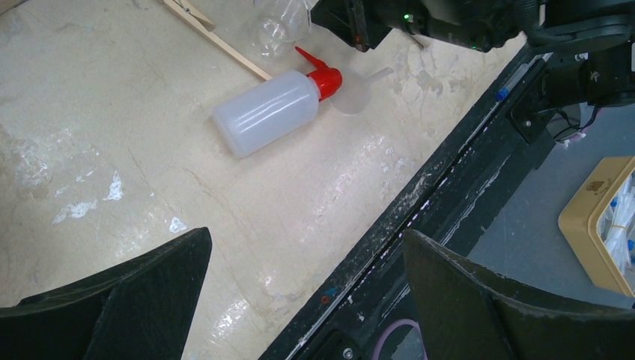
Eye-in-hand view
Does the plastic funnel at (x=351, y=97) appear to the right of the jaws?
yes
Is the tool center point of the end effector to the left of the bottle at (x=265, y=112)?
no
